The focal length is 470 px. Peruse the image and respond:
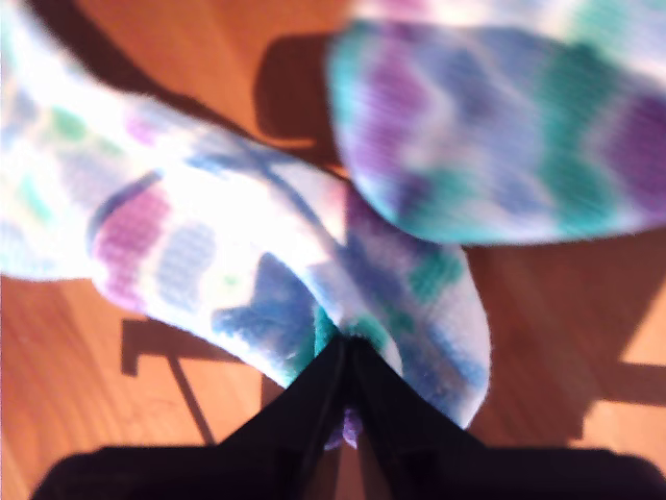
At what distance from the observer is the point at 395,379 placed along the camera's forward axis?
4.03 inches

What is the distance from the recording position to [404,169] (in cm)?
11.6

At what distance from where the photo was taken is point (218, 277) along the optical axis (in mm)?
139

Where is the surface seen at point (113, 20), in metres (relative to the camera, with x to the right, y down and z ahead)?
(-0.073, -0.077, 0.160)

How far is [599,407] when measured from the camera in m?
0.13

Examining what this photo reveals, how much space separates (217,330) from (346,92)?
0.247 feet

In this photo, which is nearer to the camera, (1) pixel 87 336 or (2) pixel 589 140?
(2) pixel 589 140

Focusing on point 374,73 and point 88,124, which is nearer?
point 374,73

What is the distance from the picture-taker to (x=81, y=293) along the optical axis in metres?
0.17

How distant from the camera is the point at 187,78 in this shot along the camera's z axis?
0.15m

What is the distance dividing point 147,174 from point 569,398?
139 millimetres

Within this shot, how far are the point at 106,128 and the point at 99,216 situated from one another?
0.03m

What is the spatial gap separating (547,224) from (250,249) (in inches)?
3.12

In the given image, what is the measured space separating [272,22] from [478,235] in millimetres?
92

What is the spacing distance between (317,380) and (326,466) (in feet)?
0.06

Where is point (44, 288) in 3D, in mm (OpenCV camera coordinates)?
(-101, 13, 169)

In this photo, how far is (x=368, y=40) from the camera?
0.11m

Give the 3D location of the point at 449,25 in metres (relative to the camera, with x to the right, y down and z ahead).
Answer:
(0.031, -0.059, 0.124)

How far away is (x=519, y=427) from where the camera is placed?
13.6 cm

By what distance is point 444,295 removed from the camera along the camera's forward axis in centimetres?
12.8

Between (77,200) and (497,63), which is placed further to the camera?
(77,200)
